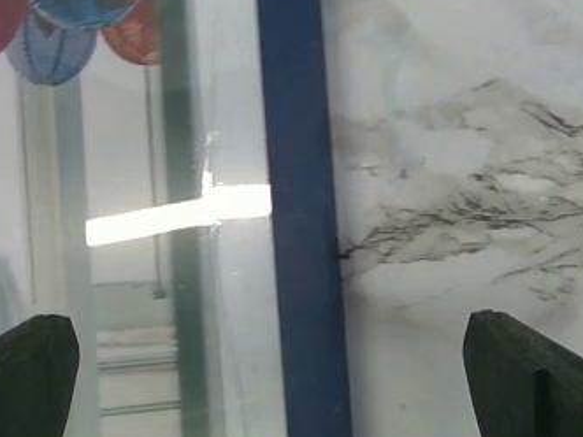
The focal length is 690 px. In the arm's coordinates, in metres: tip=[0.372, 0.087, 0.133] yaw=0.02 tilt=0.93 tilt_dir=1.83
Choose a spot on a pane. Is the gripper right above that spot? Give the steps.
Pane: pixel (85, 92)
Spot straight below the gripper: (374, 299)
Gap right in the picture ≈ -0.122 m
Gap up in the picture ≈ 0.086 m
Picture right, in the arm's axes = (cos(yaw), sin(yaw)) = (cos(0.02), sin(0.02)) = (1.000, 0.020)
Picture up, in the arm's axes = (-sin(yaw), cos(yaw)) = (-0.020, 1.000)
Move = gap right × picture right + gap up × picture up = -0.122 × (1.000, 0.020) + 0.086 × (-0.020, 1.000) = (-0.124, 0.084) m
Goal = tip + move = (0.372, 0.087) + (-0.124, 0.084) = (0.248, 0.171) m
Distance to move = √((-0.124)² + 0.084²) = 0.150 m
Lined up (within 0.02 m)? 0.150 ≥ 0.02, so no
